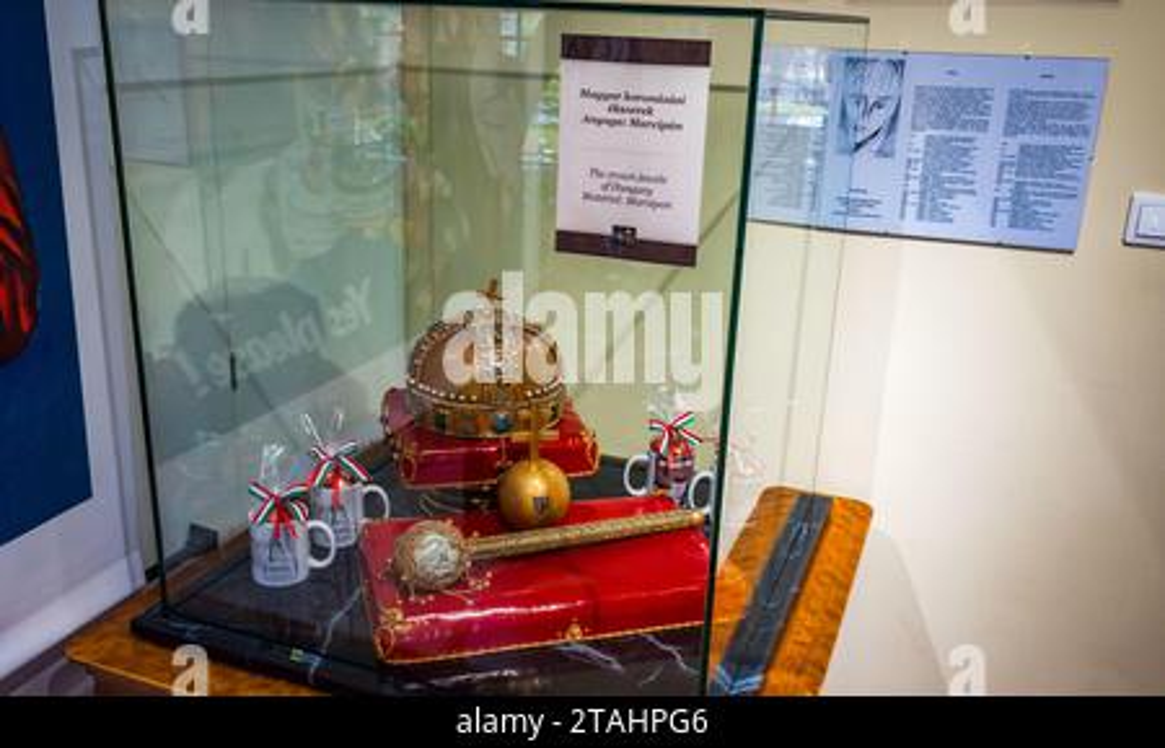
Query: distance camera the golden orb at column 534, row 495
In metres, please.
Result: 2.13
Query: distance camera the glass panel at column 777, row 345
In metres, please.
Result: 2.11
Query: distance camera the museum label card at column 632, row 146
In metres, please.
Result: 1.91
Query: distance camera the golden crown at column 485, row 374
In metres, please.
Result: 2.19
